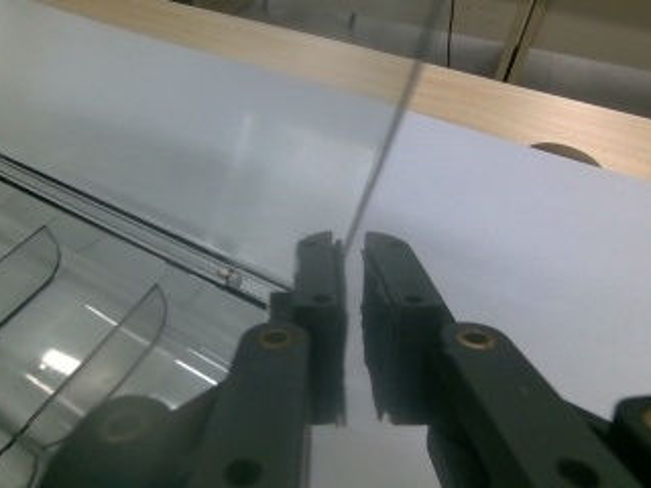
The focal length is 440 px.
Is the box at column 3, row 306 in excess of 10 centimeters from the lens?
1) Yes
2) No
1
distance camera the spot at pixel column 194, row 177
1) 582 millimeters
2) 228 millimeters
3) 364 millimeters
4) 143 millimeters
2
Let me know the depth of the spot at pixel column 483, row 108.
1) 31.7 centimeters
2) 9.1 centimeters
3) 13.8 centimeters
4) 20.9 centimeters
1
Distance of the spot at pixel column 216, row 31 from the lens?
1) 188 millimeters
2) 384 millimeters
2
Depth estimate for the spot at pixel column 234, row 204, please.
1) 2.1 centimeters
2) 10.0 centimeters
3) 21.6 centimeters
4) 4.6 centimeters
3
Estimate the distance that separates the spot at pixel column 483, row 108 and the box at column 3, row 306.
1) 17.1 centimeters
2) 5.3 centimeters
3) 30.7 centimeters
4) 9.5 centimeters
3
